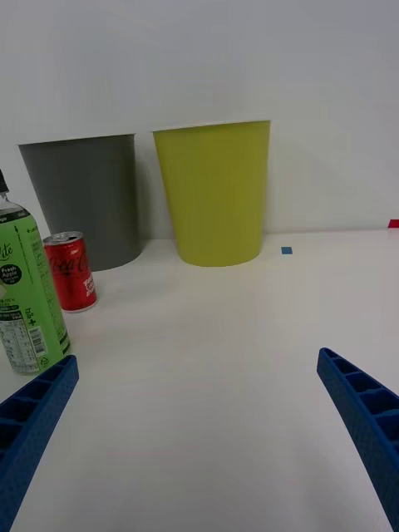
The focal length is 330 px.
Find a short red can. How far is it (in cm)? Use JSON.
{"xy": [71, 272], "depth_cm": 43.4}
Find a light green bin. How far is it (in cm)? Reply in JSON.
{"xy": [215, 189], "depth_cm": 51.0}
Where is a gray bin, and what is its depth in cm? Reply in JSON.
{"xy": [86, 198], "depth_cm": 53.7}
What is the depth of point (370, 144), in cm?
61.9
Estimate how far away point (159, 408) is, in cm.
28.9
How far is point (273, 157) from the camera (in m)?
0.649
